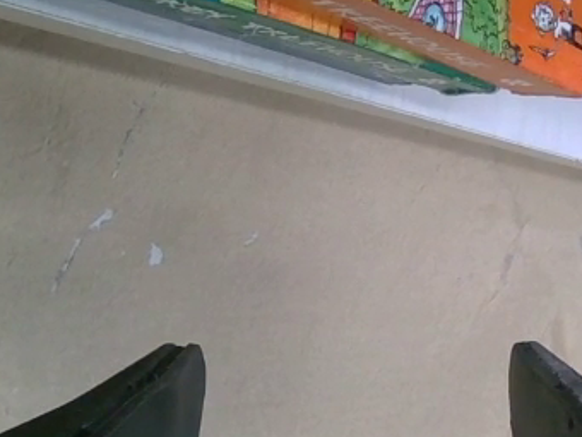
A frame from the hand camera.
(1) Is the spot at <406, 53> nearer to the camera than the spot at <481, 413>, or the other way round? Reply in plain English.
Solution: The spot at <406, 53>, by the look of it.
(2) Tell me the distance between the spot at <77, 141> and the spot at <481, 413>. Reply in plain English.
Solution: I get 235 millimeters.
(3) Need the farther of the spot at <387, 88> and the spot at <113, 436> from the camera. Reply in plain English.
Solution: It would be the spot at <387, 88>.
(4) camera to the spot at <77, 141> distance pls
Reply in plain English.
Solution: The camera is 233 millimeters from the spot at <77, 141>.
